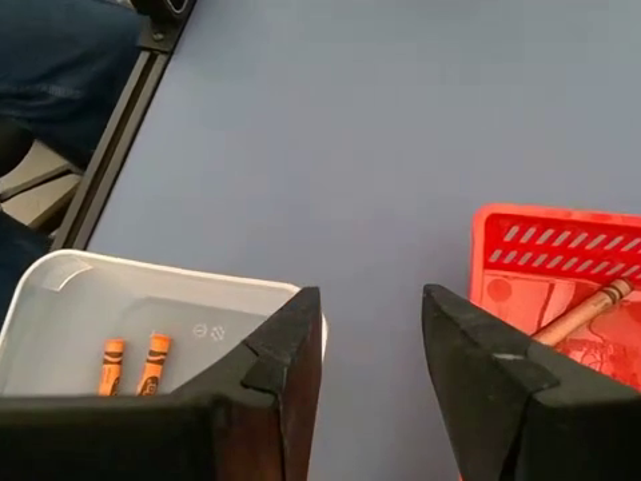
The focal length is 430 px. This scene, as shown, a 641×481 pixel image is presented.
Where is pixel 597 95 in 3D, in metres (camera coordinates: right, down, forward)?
(0.160, -0.083, 0.245)

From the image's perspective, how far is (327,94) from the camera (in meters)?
0.26

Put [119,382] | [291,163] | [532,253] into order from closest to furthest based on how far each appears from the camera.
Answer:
[532,253] < [119,382] < [291,163]

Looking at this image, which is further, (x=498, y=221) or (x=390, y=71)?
(x=390, y=71)

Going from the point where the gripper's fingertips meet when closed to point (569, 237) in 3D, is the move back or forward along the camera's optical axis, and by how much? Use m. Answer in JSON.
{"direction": "forward", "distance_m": 0.073}

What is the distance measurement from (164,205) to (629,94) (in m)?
0.27

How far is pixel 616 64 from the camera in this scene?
0.816ft

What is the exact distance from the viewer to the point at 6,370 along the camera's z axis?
0.554 feet

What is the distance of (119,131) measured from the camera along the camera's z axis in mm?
267

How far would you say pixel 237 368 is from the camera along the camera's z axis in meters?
0.07

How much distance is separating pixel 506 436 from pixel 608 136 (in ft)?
0.77

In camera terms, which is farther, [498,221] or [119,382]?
[119,382]

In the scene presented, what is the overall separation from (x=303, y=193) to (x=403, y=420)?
0.423 ft

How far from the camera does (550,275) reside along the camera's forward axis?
216mm

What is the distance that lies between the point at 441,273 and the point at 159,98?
0.660 feet

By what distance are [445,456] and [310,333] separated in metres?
0.16

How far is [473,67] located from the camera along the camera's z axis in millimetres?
258

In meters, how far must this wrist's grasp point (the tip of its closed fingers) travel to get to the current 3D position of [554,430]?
0.06

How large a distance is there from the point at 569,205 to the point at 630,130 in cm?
5.9

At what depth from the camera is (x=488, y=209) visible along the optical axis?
172 mm

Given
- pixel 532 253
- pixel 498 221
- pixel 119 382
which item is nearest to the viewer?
pixel 498 221

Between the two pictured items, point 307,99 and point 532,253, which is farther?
point 307,99

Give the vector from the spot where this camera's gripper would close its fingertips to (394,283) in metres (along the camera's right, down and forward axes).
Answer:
(0.026, 0.005, 0.117)

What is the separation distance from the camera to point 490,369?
69mm

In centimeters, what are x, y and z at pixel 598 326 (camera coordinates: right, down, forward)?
(13.6, 4.2, 20.8)

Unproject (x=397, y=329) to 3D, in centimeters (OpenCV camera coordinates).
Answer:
(3.9, 4.5, 22.0)

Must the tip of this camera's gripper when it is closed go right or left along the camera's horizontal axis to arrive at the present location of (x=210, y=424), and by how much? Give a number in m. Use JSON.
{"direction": "left", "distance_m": 0.021}
